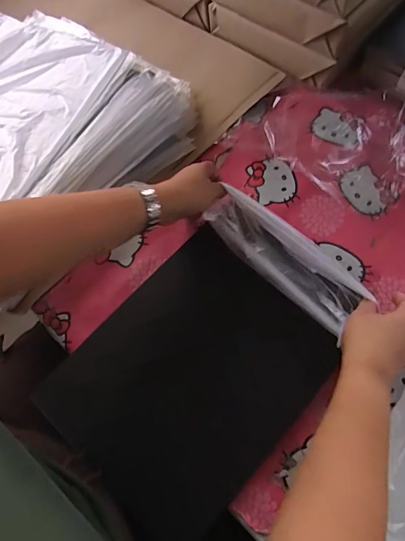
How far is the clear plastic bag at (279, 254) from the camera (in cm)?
47.6
